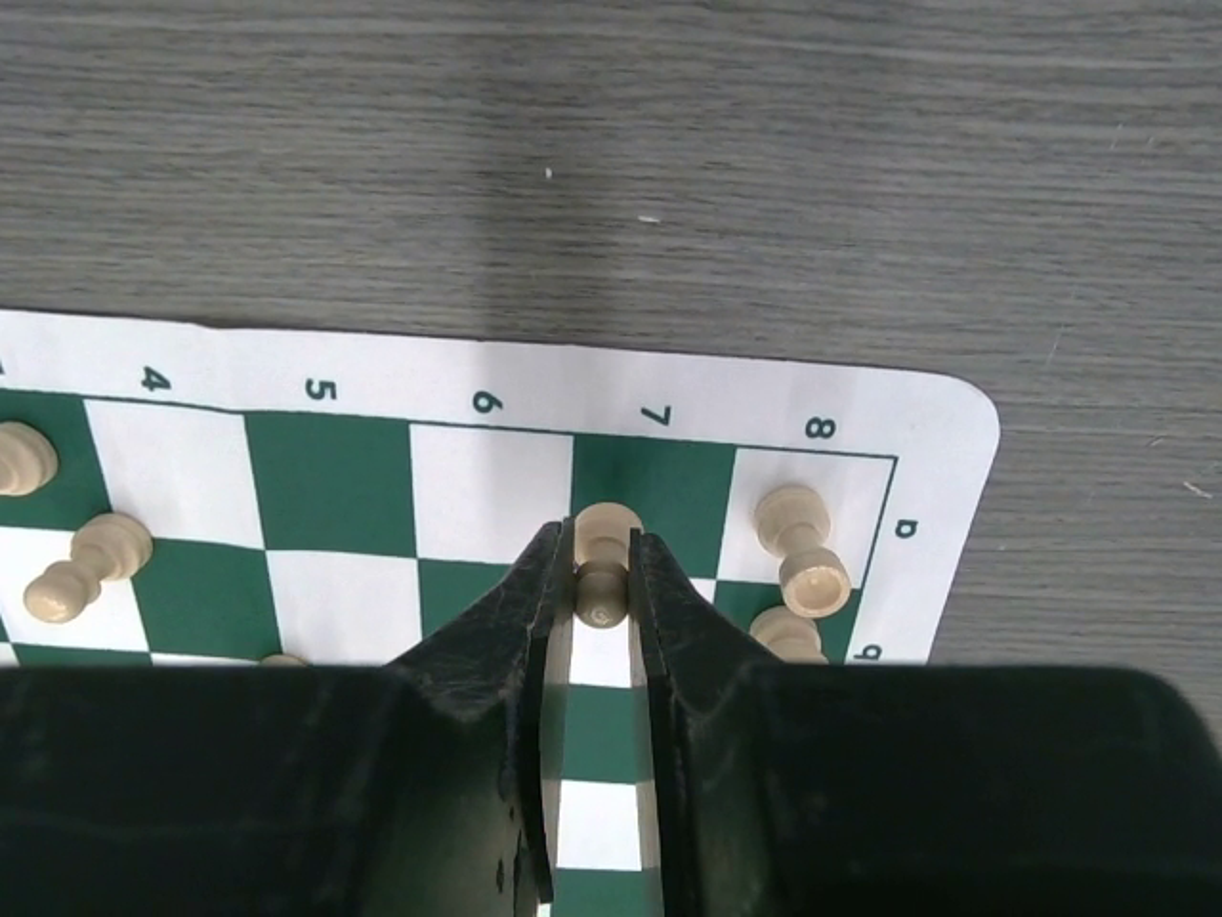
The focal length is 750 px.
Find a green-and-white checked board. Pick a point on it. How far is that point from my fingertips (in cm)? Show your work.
Where the fingertips would meet: pixel (599, 548), depth ≈ 14.9 cm
Green-and-white checked board: pixel (333, 488), depth ≈ 17.5 cm
Forward = object depth - fingertip depth = 17.5 - 14.9 = 2.6 cm
Right of the fingertips ≈ -6.3 cm
Down from the fingertips ≈ -1.1 cm
Straight-line distance = √(forward² + right² + down²) = √(2.6² + (-6.3)² + (-1.1)²) = 6.9 cm
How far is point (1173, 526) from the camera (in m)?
0.178
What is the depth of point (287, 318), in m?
0.159
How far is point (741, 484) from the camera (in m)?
0.174
